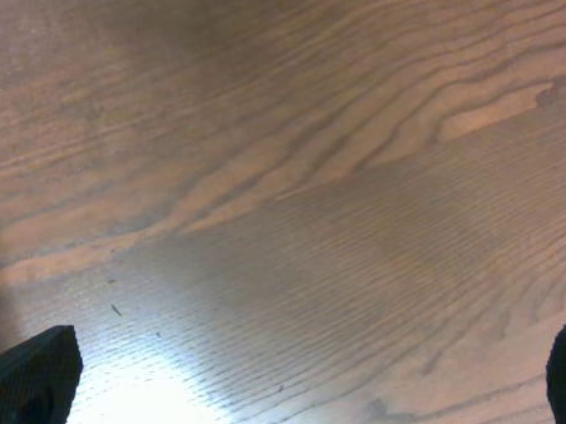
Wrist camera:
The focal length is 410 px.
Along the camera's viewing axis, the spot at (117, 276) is 29cm out.
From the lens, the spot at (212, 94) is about 30cm away.
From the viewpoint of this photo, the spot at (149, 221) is 29cm away.
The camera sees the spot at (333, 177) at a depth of 32cm.
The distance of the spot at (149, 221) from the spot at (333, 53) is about 19cm.
